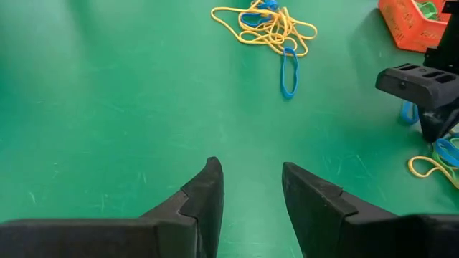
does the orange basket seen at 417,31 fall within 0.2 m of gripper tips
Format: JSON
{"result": false}
